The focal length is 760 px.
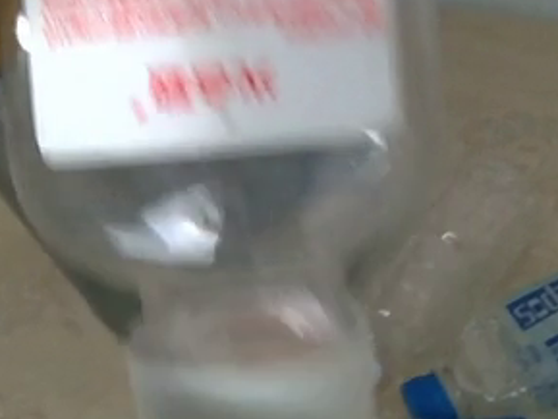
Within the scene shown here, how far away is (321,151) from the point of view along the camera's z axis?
0.359 feet

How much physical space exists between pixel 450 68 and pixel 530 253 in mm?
200

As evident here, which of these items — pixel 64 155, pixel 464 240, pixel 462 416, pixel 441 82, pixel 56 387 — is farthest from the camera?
pixel 441 82

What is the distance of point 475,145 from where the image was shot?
0.548 meters

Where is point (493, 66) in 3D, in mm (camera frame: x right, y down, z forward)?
(172, -115, 603)

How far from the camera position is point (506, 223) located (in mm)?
436

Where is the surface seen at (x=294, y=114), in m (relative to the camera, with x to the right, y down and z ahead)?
(0.002, -0.013, 0.104)

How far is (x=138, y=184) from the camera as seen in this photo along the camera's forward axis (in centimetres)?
11.0

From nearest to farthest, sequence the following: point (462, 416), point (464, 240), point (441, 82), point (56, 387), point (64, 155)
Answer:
point (64, 155) < point (462, 416) < point (464, 240) < point (56, 387) < point (441, 82)

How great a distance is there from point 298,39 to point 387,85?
0.045ft

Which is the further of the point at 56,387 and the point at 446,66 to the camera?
the point at 446,66

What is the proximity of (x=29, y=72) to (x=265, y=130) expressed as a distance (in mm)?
35

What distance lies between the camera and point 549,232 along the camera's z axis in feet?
1.575

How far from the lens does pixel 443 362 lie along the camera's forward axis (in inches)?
16.02

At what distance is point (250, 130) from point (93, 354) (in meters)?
0.431

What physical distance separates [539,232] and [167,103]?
0.419m

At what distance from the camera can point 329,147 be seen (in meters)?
0.109

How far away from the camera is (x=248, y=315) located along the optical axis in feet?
0.385

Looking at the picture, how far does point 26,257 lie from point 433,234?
322 mm

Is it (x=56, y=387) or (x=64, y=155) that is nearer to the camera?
(x=64, y=155)

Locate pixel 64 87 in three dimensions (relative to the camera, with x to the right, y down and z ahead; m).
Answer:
(-0.030, -0.017, 0.105)

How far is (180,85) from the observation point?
10.3cm
